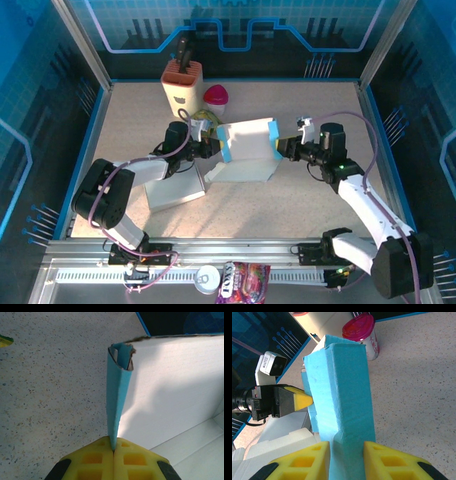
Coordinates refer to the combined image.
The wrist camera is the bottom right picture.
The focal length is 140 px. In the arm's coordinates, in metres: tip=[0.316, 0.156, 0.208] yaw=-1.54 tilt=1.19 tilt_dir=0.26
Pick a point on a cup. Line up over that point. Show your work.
Cup: at (373, 343)
Where the gripper would land: (346, 448)
Offset right in the image ≈ 0.013 m
Offset up in the image ≈ 0.324 m
Image right, in the arm's axes = (cos(yaw), sin(yaw)) = (cos(-1.54), sin(-1.54)) = (0.031, -1.000)
Image up, in the arm's axes = (-sin(yaw), cos(yaw)) = (1.000, 0.031)
Move = offset right × image right + offset up × image up = 0.013 × (0.031, -1.000) + 0.324 × (1.000, 0.031) = (0.324, -0.003) m
Goal = tip + move = (0.316, 0.156) + (0.324, -0.003) = (0.640, 0.153) m
Length of the move = √(0.324² + (-0.003)²) = 0.324 m
Lined up already (within 0.02 m)? 0.324 ≥ 0.02, so no
